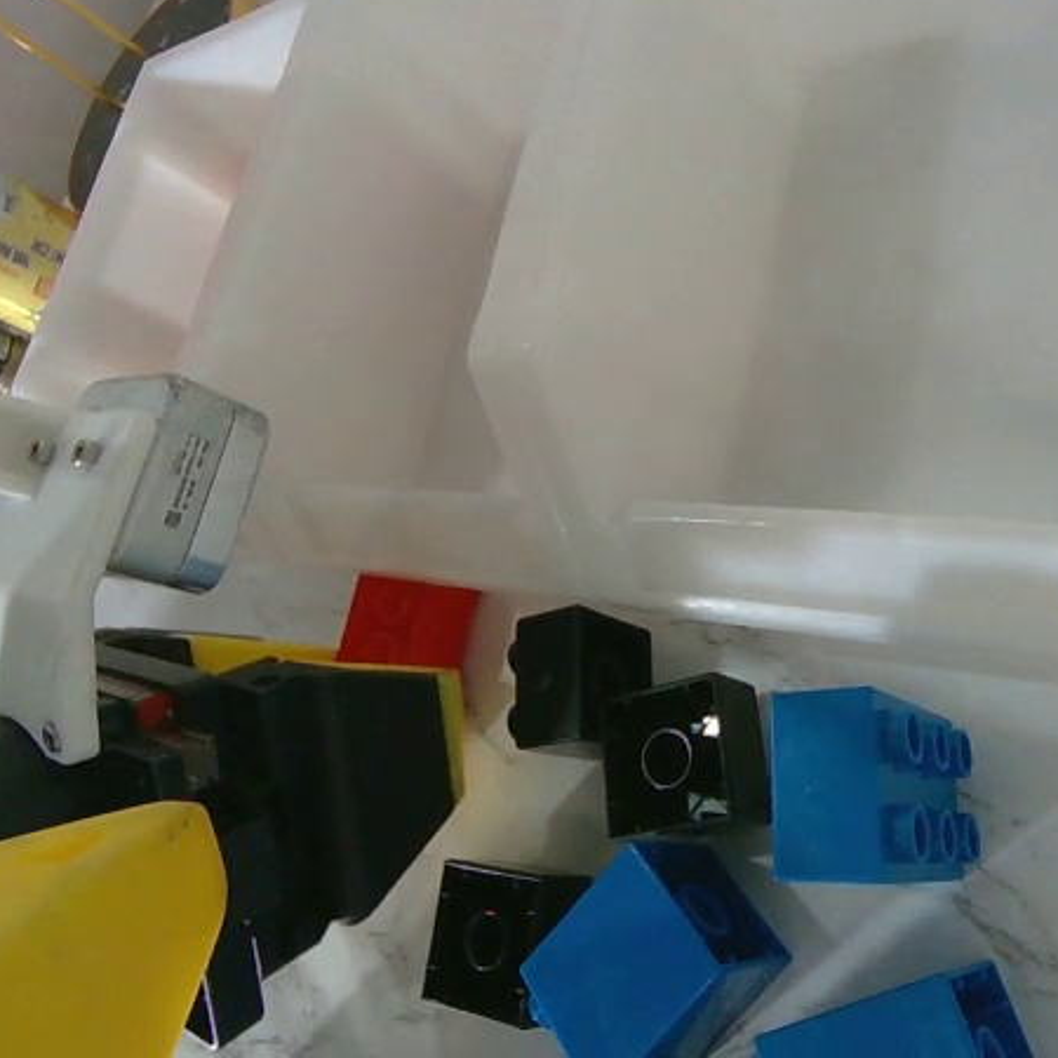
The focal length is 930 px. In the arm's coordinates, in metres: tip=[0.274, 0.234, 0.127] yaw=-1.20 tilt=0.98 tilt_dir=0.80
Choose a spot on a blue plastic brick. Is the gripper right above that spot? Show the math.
Blue plastic brick: at (661, 953)
Where the gripper would land: (929, 881)
Error right in the image ≈ -0.056 m
Error up in the image ≈ -0.012 m
Image right, in the arm's axes = (cos(yaw), sin(yaw)) = (cos(-1.20), sin(-1.20)) = (0.362, -0.932)
Image up, in the arm's axes = (-sin(yaw), cos(yaw)) = (0.932, 0.362)
Move = error right · image right + error up · image up = -0.056 · (0.362, -0.932) + (-0.012) · (0.932, 0.362) = (-0.031, 0.048) m
New position = tip + move = (0.274, 0.234) + (-0.031, 0.048) = (0.243, 0.282) m
Distance to move = √((-0.031)² + 0.048²) = 0.057 m
Lined up (within 0.02 m)? 0.057 ≥ 0.02, so no
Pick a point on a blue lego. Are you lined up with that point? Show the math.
Blue lego: at (955, 1012)
Where the gripper would land: (929, 881)
Error right in the image ≈ 0.000 m
Error up in the image ≈ -0.019 m
Image right, in the arm's axes = (cos(yaw), sin(yaw)) = (cos(-1.20), sin(-1.20)) = (0.362, -0.932)
Image up, in the arm's axes = (-sin(yaw), cos(yaw)) = (0.932, 0.362)
Move = error right · image right + error up · image up = 0.000 · (0.362, -0.932) + (-0.019) · (0.932, 0.362) = (-0.018, -0.007) m
New position = tip + move = (0.274, 0.234) + (-0.018, -0.007) = (0.256, 0.227) m
Distance to move = √((-0.018)² + (-0.007)²) = 0.019 m
Lined up (within 0.02 m)? 0.019 < 0.02, so yes
